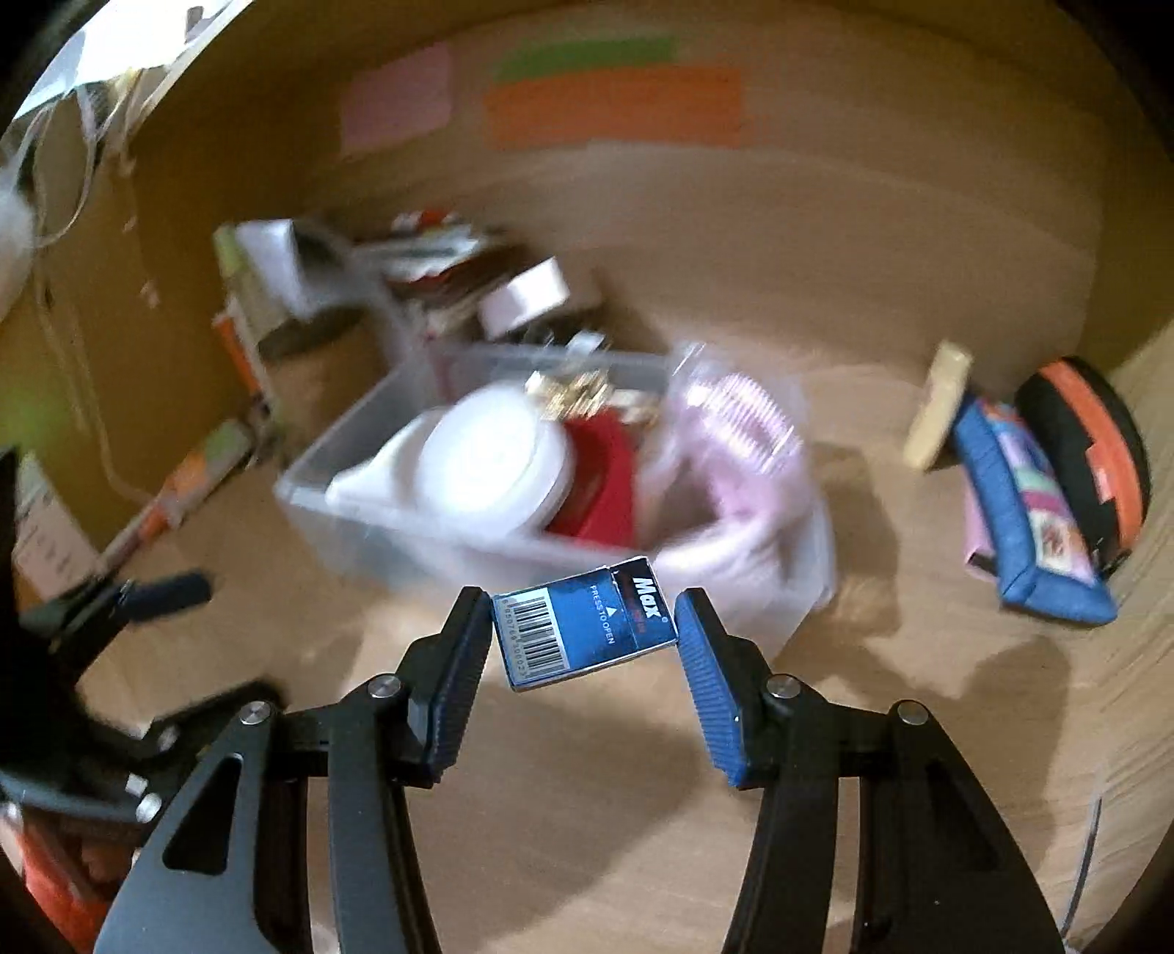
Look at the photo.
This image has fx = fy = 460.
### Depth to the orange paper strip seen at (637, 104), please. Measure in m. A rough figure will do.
Roughly 0.24 m from the viewpoint.

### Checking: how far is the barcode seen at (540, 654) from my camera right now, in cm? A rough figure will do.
11 cm, roughly.

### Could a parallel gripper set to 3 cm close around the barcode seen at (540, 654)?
Yep.

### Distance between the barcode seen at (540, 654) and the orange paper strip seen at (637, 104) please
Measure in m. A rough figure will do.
Looks like 0.35 m.

